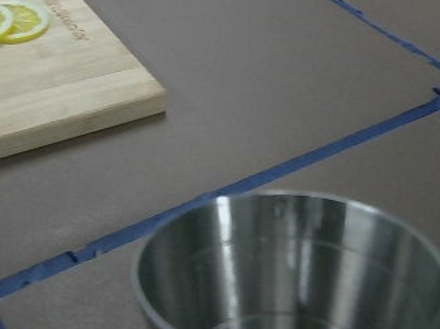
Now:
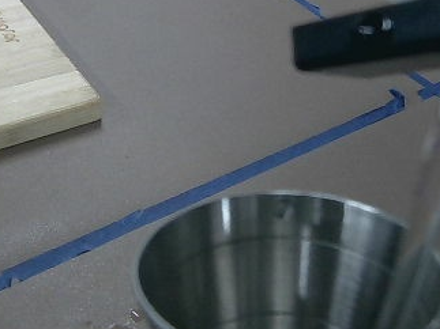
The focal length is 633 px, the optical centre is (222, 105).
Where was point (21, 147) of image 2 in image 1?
[94, 135]
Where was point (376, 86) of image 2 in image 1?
[420, 85]
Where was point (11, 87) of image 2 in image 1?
[84, 81]
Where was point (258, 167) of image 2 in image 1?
[313, 157]
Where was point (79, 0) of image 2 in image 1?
[137, 4]
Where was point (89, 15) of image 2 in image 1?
[147, 17]
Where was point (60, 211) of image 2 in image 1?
[134, 192]
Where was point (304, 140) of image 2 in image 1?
[355, 134]
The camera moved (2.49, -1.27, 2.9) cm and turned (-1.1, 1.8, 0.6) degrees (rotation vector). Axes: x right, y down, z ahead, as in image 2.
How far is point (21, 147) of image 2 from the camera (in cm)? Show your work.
In image 1: (94, 135)
Lens distortion: small
Without the rotation = (94, 135) rotated by (1.1, -1.8, -0.6) degrees = (74, 124)
Disparity in x = 74 − 21 = 53 px
Pixels from centre = 74 − 222 = -148 px
Depth = (focal length × move right − pixels from centre × move ahead) / disparity = (633 × 2.49 − (-148) × 2.9) / 53 = (1576.17 − (-429.2)) / 53 = 2005.37 / 53 = 37.8 cm
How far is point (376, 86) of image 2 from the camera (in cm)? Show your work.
In image 1: (420, 85)
Lens distortion: small
Without the rotation = (420, 85) rotated by (1.1, -1.8, -0.6) degrees = (398, 71)
Disparity in x = 398 − 376 = 22 px
Pixels from centre = 398 − 222 = 176 px
Depth = (focal length × move right − pixels from centre × move ahead) / disparity = (633 × 2.49 − 176 × 2.9) / 22 = (1576.17 − 510.4) / 22 = 1065.77 / 22 = 48.4 cm
